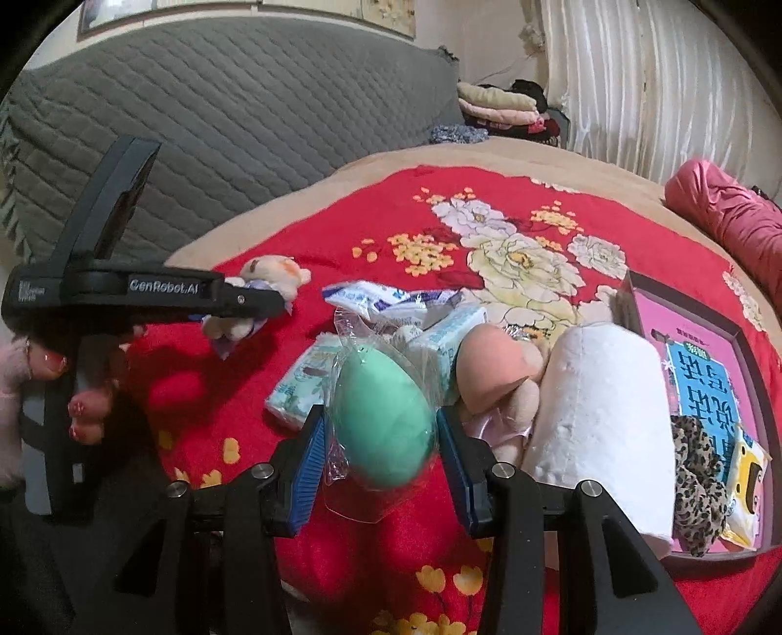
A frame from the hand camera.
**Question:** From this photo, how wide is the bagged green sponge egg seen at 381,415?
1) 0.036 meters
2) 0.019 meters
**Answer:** 1

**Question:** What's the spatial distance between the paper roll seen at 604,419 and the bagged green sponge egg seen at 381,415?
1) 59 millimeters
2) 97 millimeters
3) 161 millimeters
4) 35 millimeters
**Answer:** 2

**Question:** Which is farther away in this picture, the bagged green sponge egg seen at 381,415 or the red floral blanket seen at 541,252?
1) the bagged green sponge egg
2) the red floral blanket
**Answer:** 2

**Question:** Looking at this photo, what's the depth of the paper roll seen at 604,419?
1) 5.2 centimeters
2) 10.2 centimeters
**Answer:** 2

